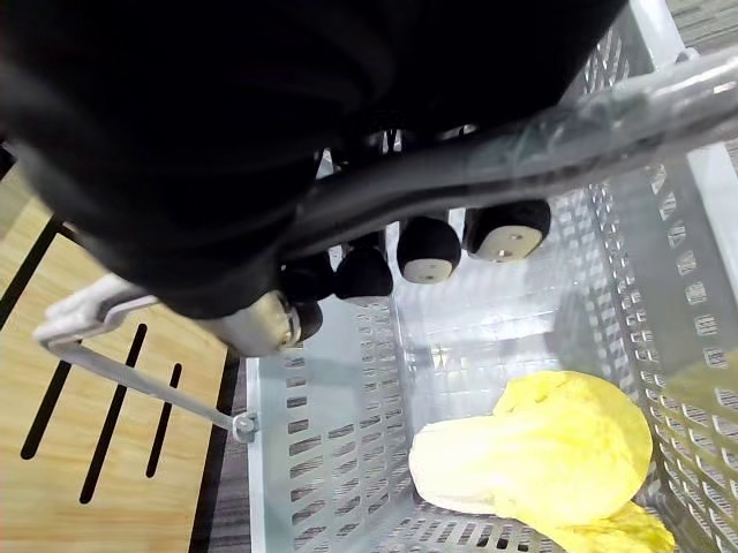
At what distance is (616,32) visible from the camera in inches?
6.09

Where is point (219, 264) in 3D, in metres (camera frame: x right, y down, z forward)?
(-0.026, -0.005, 0.065)

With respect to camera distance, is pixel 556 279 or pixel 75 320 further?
pixel 556 279

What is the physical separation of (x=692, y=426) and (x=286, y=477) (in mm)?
215

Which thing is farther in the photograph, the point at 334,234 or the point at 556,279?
the point at 556,279

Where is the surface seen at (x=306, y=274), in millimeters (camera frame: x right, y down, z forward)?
(-17, -5, 109)

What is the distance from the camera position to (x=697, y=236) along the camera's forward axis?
4.93 inches

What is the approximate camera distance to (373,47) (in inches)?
1.91

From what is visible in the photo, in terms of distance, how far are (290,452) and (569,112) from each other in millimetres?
225

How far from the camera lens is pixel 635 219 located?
0.608 feet

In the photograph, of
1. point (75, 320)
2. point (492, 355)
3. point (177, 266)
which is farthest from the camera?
point (492, 355)

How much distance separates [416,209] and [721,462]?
176mm

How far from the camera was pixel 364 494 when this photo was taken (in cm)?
27.3

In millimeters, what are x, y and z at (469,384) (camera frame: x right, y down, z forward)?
(106, 91, 336)

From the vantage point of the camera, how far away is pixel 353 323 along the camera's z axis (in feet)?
1.01

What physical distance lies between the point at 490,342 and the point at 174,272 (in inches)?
12.53

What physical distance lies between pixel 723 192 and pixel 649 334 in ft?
0.35

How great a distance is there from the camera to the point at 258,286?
7.7 cm

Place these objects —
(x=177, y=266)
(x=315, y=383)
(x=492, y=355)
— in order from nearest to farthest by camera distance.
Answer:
(x=177, y=266) < (x=315, y=383) < (x=492, y=355)

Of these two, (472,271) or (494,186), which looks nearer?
(494,186)

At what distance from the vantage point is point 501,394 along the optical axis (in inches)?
12.57

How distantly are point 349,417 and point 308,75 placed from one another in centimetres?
26.9

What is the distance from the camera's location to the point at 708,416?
14.5 cm
